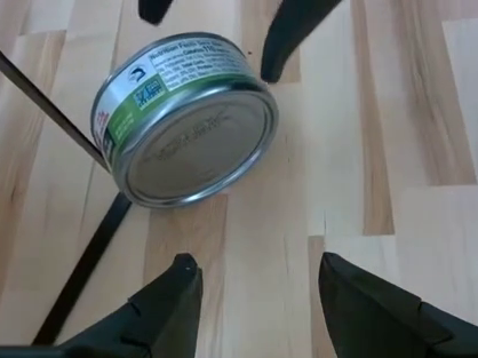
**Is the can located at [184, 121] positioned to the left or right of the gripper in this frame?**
Left

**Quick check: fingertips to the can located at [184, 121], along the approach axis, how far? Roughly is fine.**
56 millimetres

